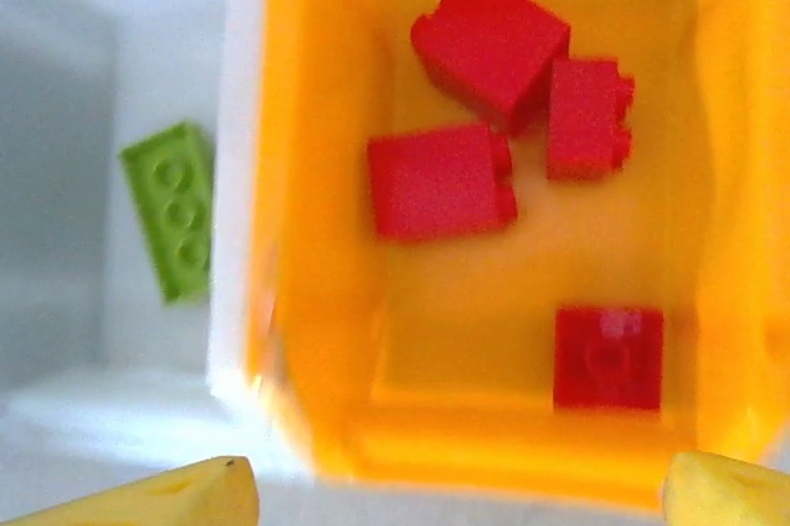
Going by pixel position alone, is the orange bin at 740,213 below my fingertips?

No.

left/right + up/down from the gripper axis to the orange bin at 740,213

It's 6.6 centimeters to the right and 2.8 centimeters up in the gripper's frame.

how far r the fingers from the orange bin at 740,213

Estimated at 9.0 centimeters.

